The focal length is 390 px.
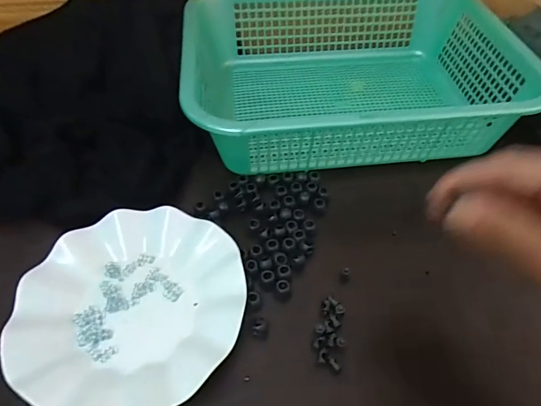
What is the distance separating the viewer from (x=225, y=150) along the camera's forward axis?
1.399 ft

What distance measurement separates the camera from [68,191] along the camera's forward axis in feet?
1.312

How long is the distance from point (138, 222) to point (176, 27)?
233 mm

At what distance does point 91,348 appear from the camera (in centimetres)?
32.0

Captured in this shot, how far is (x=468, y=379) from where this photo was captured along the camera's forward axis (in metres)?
0.385

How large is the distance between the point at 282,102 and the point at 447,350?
0.360m

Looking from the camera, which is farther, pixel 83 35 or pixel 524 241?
pixel 83 35

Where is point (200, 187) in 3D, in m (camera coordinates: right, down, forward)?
(-0.079, -0.018, 0.446)

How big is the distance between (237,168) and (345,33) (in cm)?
29.3

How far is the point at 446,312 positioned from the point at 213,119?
312 mm

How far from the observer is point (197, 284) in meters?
0.356

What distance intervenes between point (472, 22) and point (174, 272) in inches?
19.19

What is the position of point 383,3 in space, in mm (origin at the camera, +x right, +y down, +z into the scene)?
(162, -286, 551)

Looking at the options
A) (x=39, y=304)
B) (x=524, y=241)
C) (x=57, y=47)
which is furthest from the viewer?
(x=57, y=47)

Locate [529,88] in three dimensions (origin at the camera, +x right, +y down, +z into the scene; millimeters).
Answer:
(284, -125, 416)

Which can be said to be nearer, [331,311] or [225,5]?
[331,311]

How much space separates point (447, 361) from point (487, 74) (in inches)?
13.57

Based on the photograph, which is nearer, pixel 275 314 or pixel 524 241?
pixel 524 241

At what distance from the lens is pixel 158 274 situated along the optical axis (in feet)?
1.197

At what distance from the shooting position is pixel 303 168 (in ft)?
1.419

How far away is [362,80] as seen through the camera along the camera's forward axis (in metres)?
0.554

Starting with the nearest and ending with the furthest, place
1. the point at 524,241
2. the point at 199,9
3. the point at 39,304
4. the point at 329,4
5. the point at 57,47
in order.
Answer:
the point at 524,241 → the point at 39,304 → the point at 57,47 → the point at 199,9 → the point at 329,4

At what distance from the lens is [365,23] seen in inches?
22.28
